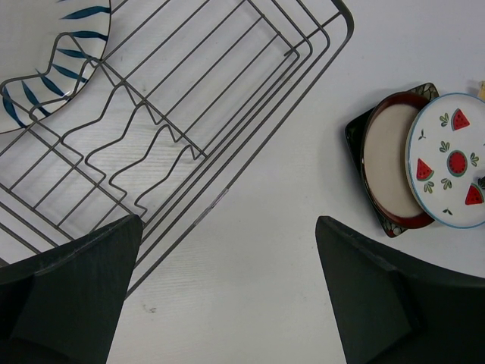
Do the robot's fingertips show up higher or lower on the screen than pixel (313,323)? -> In the image, the robot's fingertips appear higher than pixel (313,323).
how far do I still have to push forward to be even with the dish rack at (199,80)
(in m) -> Around 0.263 m to go.
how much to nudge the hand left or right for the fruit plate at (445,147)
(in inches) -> For the fruit plate at (445,147): 12.6 in to the right.
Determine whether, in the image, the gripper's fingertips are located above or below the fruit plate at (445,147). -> The gripper's fingertips appear below the fruit plate at (445,147) in the image.
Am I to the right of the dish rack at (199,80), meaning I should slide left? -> Yes.
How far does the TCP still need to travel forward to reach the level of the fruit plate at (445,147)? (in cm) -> That'd be 25.3 cm.
